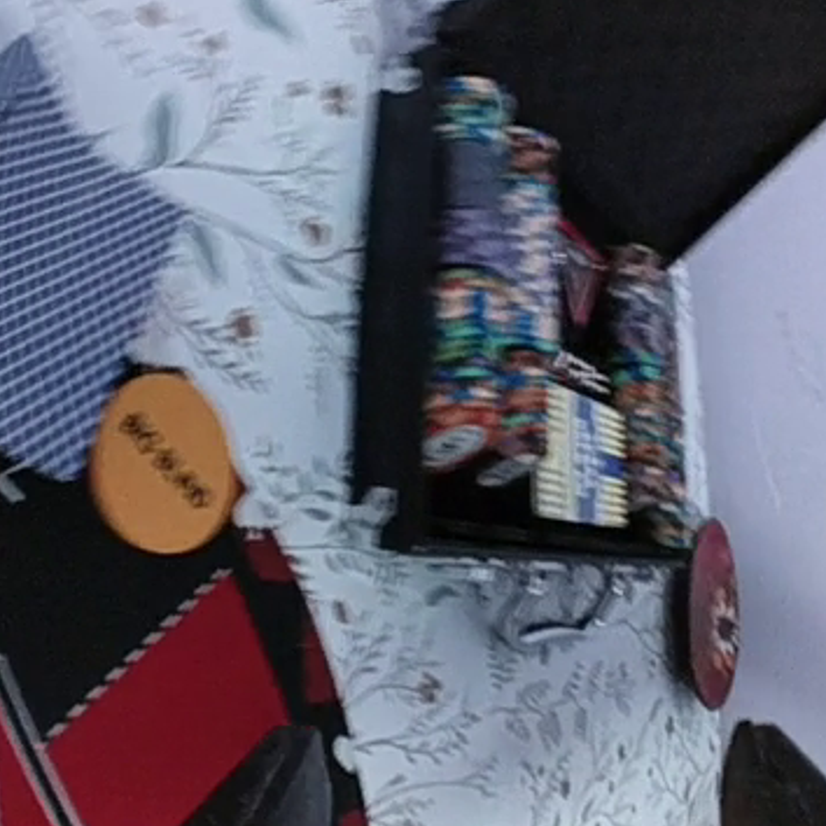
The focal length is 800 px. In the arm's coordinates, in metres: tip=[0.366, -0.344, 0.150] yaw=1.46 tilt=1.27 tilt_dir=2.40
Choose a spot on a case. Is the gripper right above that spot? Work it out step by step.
Case: pixel (656, 8)
Where the gripper would land: (26, 693)
Offset right in the image ≈ 0.169 m
Offset up in the image ≈ 0.326 m
Image right, in the arm's axes = (cos(yaw), sin(yaw)) = (cos(1.46), sin(1.46)) = (0.111, 0.994)
Image up, in the arm's axes = (-sin(yaw), cos(yaw)) = (-0.994, 0.111)
Move = offset right × image right + offset up × image up = 0.169 × (0.111, 0.994) + 0.326 × (-0.994, 0.111) = (-0.305, 0.204) m
Goal = tip + move = (0.366, -0.344) + (-0.305, 0.204) = (0.061, -0.140) m
Length of the move = √((-0.305)² + 0.204²) = 0.367 m
Lined up (within 0.02 m)? 0.367 ≥ 0.02, so no
